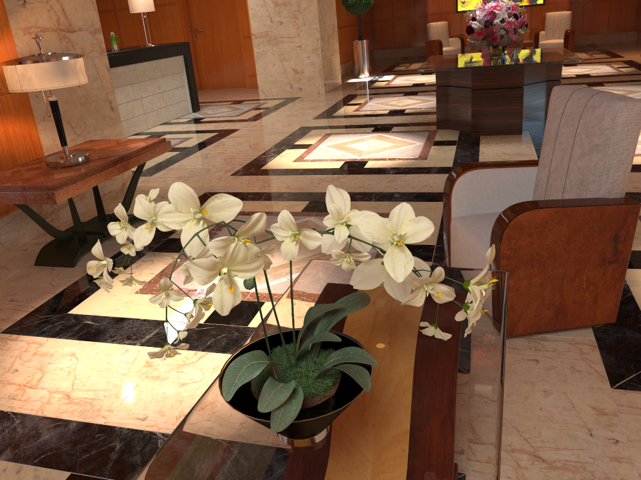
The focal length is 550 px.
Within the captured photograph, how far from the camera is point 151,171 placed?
576 cm

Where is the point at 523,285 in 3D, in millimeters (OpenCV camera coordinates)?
(816, 275, 2236)

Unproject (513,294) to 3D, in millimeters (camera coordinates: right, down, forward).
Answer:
(782, 312, 2245)

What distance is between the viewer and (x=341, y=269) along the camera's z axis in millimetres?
2019

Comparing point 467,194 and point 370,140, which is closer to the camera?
point 467,194

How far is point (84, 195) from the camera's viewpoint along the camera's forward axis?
465 centimetres

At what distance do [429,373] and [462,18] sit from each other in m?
13.6

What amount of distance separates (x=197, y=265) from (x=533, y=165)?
2.27 meters

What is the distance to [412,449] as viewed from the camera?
1.17m

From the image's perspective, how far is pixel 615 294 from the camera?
229 cm

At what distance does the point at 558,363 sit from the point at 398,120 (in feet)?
17.5

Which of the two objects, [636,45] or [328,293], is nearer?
[328,293]

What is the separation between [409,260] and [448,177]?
1.97 m

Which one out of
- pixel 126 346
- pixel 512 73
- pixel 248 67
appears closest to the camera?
pixel 126 346

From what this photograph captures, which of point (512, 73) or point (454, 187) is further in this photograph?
point (512, 73)

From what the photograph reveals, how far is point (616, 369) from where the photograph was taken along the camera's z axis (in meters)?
2.11

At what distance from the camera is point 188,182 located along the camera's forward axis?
5211 millimetres

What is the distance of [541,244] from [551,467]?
834 mm

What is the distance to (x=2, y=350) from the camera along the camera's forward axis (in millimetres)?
2643

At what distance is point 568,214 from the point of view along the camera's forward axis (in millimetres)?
2148

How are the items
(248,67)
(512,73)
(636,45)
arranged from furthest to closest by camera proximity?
(636,45)
(248,67)
(512,73)

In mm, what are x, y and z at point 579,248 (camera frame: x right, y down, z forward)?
(1030, 122, 2202)

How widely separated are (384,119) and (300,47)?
11.3 ft
